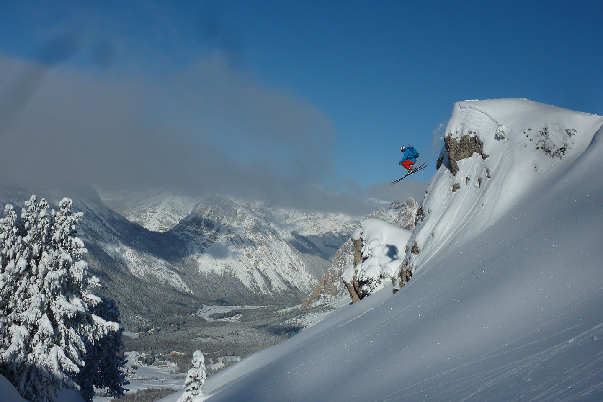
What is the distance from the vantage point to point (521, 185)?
20.9 meters

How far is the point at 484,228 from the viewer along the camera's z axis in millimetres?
19969

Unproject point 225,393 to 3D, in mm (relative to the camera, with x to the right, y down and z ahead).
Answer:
(-3702, 9444, 19766)

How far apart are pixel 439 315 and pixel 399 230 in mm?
27944

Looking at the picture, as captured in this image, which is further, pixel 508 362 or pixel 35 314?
pixel 35 314

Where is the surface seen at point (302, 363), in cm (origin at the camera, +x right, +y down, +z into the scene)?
(3, 719, 1783)

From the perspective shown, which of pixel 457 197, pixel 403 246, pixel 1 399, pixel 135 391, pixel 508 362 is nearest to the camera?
pixel 508 362

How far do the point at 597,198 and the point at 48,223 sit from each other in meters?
21.9

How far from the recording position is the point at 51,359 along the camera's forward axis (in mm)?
16625

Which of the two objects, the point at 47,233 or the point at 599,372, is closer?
the point at 599,372

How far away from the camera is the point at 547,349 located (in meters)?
8.67

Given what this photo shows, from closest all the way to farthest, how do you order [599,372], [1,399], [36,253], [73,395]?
1. [599,372]
2. [1,399]
3. [36,253]
4. [73,395]

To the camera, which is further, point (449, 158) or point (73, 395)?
point (449, 158)

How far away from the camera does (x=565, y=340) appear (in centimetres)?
852

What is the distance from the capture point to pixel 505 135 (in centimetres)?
2347

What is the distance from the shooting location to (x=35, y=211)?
690 inches

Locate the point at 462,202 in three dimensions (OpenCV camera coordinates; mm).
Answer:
(9799, 64, 24562)

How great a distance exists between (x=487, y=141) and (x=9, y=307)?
26.3m

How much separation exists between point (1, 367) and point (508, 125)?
2784 centimetres

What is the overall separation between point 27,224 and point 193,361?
39.1 ft

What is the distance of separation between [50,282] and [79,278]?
1111 millimetres

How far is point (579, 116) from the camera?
73.6 ft

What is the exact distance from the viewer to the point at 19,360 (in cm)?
1628
